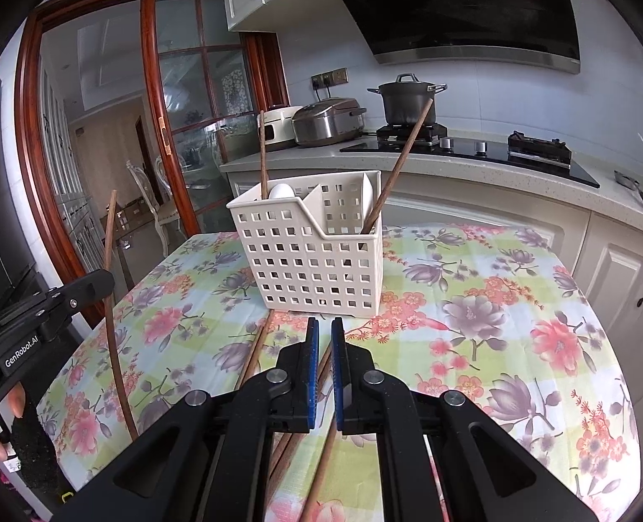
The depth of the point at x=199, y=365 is 25.8 centimeters.
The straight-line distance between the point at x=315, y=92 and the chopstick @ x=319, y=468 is 162.6 centimeters.
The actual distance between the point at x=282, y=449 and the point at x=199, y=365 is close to 14.6 centimeters.
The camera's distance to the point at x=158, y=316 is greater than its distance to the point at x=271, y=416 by 28.3 centimeters.
